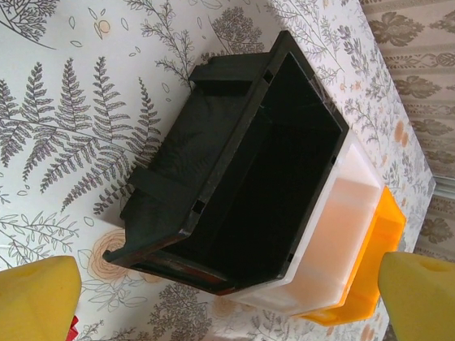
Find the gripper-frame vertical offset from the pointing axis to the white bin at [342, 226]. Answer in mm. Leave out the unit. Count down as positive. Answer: 158
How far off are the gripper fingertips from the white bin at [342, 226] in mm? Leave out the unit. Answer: 298
